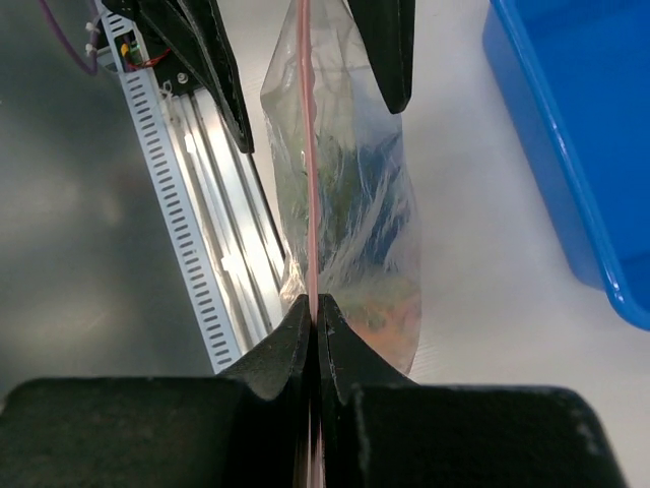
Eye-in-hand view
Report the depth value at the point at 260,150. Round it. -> Approximately 50cm.
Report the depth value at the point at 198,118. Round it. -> Approximately 51cm.
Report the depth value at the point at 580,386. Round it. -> Approximately 46cm.
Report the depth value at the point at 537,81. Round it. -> Approximately 35cm.
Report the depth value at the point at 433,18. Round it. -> Approximately 49cm.
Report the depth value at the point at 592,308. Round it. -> Approximately 46cm.
